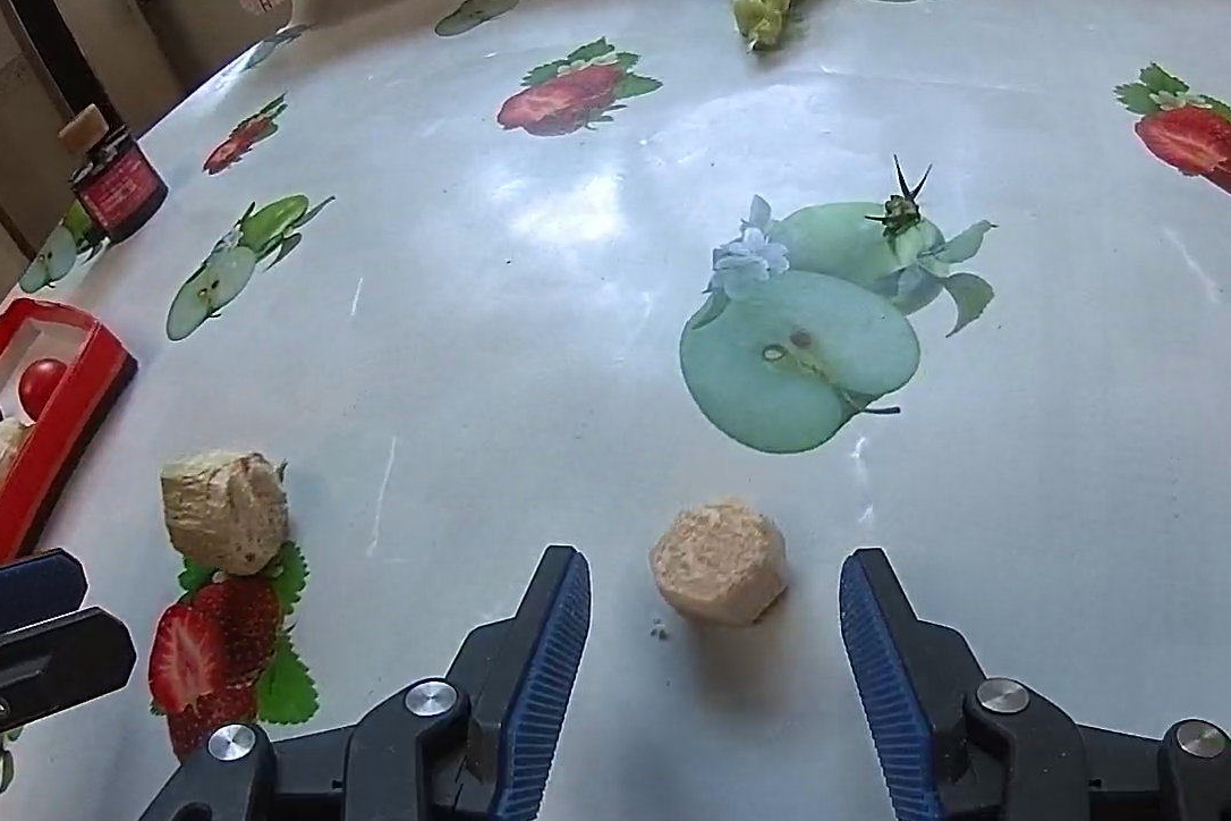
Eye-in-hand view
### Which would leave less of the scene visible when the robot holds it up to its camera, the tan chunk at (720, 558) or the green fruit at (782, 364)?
The green fruit.

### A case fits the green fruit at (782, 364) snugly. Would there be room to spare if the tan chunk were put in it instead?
Yes.

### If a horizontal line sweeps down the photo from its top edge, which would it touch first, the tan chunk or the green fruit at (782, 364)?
The green fruit.

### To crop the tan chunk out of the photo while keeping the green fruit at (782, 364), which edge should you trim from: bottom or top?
Bottom.

